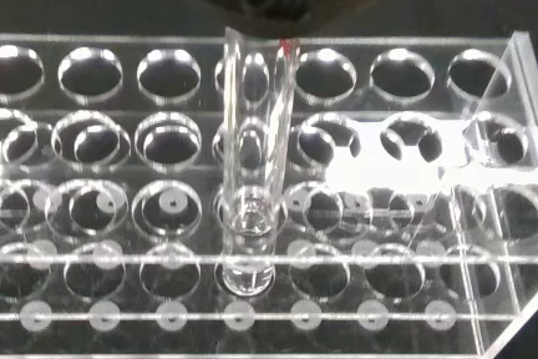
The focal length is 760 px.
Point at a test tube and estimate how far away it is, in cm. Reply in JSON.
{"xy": [258, 65], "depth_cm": 17.0}
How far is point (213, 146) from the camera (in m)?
0.230
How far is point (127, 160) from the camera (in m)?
0.229
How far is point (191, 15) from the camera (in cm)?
34.5
